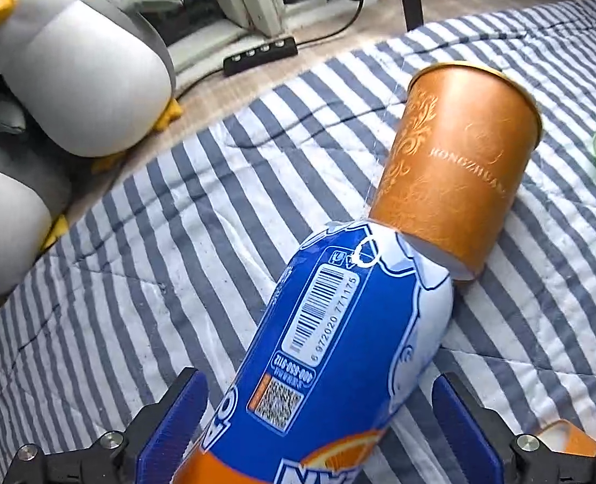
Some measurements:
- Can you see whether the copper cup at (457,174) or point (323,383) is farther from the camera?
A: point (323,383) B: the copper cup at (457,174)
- B: the copper cup at (457,174)
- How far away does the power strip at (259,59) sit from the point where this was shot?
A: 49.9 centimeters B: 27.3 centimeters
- B: 27.3 centimeters
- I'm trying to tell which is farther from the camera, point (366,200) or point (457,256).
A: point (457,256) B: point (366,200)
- B: point (366,200)
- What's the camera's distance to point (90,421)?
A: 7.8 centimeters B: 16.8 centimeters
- B: 16.8 centimeters
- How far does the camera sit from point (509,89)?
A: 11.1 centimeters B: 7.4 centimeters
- A: 11.1 centimeters
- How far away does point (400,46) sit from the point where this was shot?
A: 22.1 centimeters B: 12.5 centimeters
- A: 22.1 centimeters
